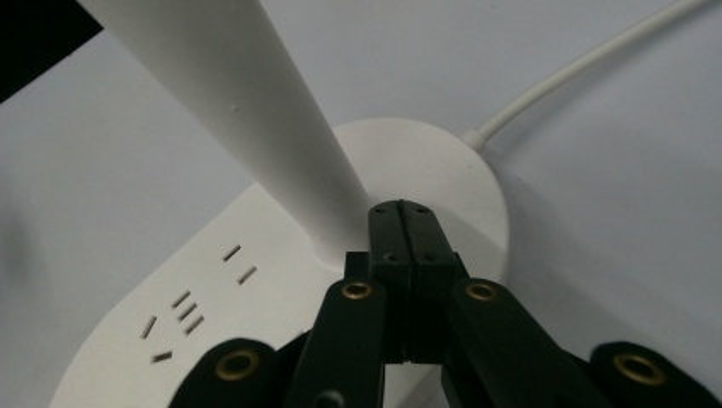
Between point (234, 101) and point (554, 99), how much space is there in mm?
147

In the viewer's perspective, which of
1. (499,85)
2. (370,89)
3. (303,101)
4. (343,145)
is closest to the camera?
(303,101)

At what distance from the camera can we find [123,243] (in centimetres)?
20.2

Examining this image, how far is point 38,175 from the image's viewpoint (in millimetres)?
265

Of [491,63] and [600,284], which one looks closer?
[600,284]

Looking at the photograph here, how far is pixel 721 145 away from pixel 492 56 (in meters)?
0.097

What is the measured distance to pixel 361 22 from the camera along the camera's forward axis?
0.762 feet

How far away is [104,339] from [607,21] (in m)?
0.252

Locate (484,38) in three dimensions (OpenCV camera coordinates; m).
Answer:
(0.065, -0.086, 0.192)

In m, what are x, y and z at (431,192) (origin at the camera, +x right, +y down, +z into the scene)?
(0.024, -0.004, 0.123)

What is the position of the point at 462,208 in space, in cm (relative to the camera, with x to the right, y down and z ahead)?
(3.2, 0.1, 11.7)

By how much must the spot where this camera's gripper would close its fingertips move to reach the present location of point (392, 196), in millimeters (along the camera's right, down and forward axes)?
(2, -9, 14)

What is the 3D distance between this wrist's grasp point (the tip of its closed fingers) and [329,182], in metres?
0.029

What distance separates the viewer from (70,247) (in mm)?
215

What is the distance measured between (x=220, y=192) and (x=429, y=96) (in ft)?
0.395

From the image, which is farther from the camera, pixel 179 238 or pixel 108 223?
pixel 108 223

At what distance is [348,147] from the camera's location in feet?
0.474

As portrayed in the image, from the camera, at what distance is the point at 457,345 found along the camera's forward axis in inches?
2.70

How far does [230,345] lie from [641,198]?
0.465ft

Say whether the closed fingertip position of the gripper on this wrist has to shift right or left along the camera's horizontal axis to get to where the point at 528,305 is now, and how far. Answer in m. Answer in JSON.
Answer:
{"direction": "right", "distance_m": 0.048}

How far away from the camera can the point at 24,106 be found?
328 millimetres

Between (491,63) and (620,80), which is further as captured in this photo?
(491,63)

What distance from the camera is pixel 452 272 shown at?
0.239 feet

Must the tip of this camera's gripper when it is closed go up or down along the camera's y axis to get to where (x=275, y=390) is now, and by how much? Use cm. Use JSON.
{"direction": "down", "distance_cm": 2.1}

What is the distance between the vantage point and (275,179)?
0.280 ft

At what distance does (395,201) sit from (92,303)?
17.3cm

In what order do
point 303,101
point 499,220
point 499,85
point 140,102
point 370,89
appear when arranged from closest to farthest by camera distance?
point 303,101
point 499,220
point 499,85
point 370,89
point 140,102
